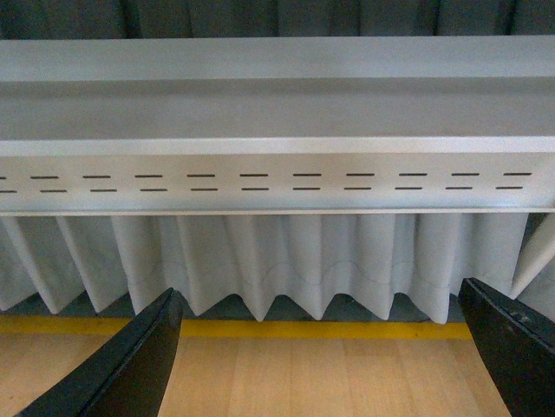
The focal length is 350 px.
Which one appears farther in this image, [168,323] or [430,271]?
[430,271]

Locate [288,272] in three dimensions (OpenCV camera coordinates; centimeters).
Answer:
(2.4, 13.4, 77.6)

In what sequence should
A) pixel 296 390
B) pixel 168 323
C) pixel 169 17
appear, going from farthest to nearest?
pixel 296 390
pixel 169 17
pixel 168 323

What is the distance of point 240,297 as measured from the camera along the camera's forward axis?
0.836 meters

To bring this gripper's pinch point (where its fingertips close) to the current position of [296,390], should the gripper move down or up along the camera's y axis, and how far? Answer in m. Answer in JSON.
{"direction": "down", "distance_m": 0.336}

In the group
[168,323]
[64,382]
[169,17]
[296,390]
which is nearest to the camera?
[64,382]

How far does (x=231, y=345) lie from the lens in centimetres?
78.4

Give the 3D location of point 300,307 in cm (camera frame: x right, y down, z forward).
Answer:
(5.5, 23.1, 83.8)

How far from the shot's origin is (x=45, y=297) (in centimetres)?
75.8

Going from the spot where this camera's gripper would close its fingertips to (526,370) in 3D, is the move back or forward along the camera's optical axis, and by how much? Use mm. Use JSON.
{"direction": "back", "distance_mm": 25}

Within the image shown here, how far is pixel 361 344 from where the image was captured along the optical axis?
2.561 ft

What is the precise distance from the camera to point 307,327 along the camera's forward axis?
0.827 metres

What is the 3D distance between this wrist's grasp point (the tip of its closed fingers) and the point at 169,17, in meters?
0.580

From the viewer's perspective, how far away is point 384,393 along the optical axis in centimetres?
68.3

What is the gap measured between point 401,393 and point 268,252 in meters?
0.387

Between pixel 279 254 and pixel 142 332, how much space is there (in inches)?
26.71

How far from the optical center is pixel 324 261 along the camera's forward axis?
746 millimetres

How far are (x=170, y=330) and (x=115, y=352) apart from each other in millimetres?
19

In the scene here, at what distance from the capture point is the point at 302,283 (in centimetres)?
73.8

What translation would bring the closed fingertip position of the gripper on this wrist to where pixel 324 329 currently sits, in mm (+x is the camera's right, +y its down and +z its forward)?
(104, 256, 720)

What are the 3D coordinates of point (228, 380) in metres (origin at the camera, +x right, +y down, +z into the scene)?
(-0.102, 0.348, 0.712)

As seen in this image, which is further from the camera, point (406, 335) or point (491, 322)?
point (406, 335)

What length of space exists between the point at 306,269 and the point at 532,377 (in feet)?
2.123

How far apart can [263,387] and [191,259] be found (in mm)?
299

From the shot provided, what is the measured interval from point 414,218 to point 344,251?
16.0cm

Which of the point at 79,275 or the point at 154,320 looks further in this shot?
the point at 79,275

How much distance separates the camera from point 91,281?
0.764 meters
